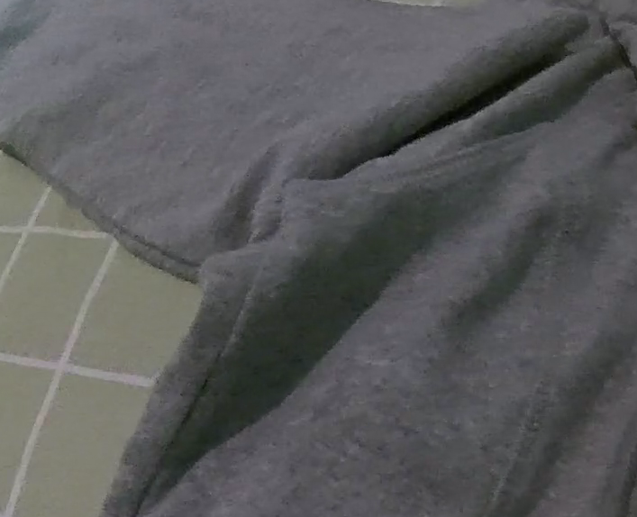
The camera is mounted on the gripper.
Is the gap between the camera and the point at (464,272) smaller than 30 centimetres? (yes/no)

Yes

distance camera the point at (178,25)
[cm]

25.4 centimetres

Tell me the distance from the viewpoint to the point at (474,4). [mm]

233 millimetres

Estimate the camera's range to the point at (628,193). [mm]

166 millimetres

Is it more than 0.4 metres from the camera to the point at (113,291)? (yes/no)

No

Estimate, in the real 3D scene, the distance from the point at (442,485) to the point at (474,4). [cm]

18.1 centimetres

